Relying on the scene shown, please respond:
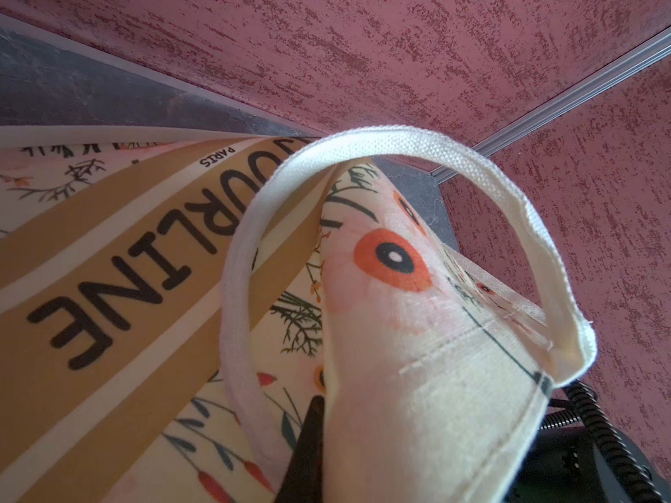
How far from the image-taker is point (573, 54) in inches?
20.17

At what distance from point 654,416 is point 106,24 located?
1058 mm

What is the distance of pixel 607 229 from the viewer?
60.9 cm

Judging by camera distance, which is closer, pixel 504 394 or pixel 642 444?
pixel 504 394

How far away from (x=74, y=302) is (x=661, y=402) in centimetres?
91.4

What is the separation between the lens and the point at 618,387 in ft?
1.975

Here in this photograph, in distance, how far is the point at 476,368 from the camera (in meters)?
0.080

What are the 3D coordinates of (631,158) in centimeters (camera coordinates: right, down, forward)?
(60.9, -17.9, 58.1)

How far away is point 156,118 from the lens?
30.8 centimetres

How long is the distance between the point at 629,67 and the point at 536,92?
0.555 feet

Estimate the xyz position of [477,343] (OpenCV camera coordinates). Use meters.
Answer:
(0.043, 0.026, 0.086)

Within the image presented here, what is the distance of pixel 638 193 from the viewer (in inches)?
22.65

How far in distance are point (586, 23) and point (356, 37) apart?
0.388m

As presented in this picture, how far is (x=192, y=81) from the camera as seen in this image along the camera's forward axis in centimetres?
36.2

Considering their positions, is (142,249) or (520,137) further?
(520,137)

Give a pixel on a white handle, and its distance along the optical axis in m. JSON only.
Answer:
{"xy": [391, 139], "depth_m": 0.141}

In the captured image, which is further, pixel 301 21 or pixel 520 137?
pixel 520 137

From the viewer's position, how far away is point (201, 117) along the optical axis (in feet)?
1.141
